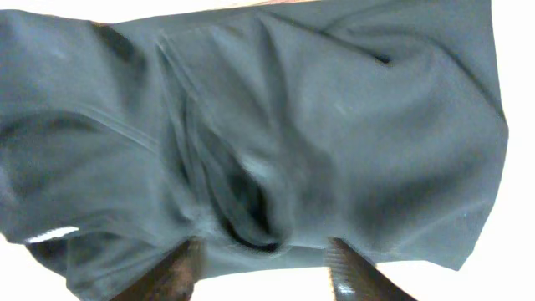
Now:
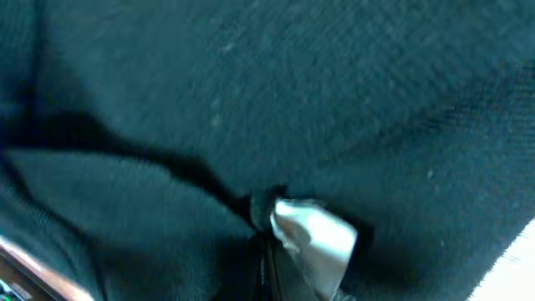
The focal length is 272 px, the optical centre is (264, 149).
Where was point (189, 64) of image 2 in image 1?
[179, 144]
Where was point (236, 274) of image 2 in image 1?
on the gripper
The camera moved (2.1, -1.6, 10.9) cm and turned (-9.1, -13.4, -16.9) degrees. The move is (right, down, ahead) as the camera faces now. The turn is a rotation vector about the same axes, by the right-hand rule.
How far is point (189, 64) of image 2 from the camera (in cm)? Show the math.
Same point in image 1: (179, 144)
Lens distortion: small
Corrected for the turn = (179, 144) rotated by (9.1, 13.4, 16.9) degrees = (255, 87)
Parallax in x = 255 − 189 = 66 px
Pixels from centre = 255 − 264 = -9 px
Depth = (focal length × move right − pixels from centre × move ahead) / parallax = (272 × 2.1 − (-9) × 10.9) / 66 = (571.2 − (-98.1)) / 66 = 669.3 / 66 = 10.1 cm
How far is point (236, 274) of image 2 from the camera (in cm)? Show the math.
Same point in image 1: it moves with the camera, so can't triangulate
Depth by eye ≈ 6.5 cm
